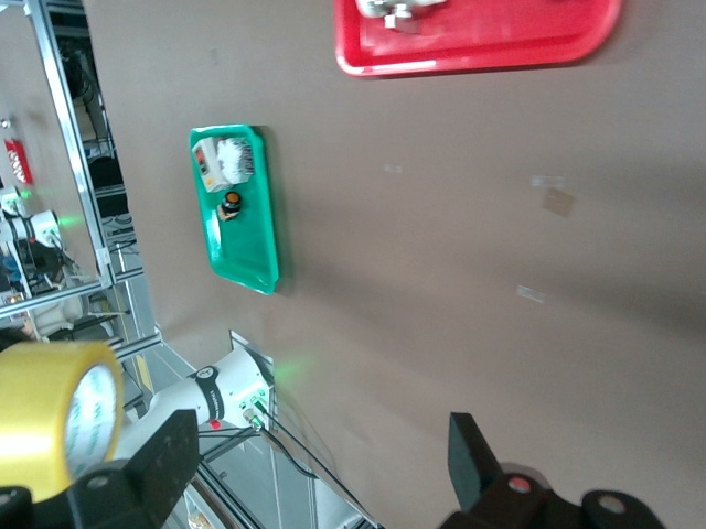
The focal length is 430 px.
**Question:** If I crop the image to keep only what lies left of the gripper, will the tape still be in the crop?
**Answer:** yes

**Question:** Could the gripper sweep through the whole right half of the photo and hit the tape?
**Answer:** no

